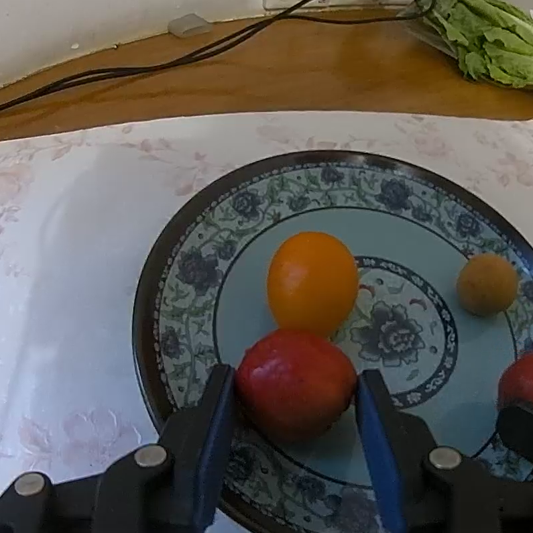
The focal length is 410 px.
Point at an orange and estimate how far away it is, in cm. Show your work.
Position in the image: (312, 283)
Opposite edges: (267, 273), (357, 292)
Span in the image = √((357 - 267)² + (292 - 273)²) = 92 px
Actual span ≈ 3.1 cm
Distance from the camera = focal length × actual span / span in the image = 410 × 3.1 / 92 = 13.8 cm
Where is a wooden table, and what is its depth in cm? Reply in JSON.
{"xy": [283, 71], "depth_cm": 30.0}
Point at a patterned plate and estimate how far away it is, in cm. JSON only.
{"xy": [183, 279], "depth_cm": 14.7}
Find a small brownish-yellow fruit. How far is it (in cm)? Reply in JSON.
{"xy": [486, 283], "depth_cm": 15.2}
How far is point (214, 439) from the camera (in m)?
0.086
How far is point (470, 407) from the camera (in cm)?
13.8
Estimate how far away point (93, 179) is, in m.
0.198
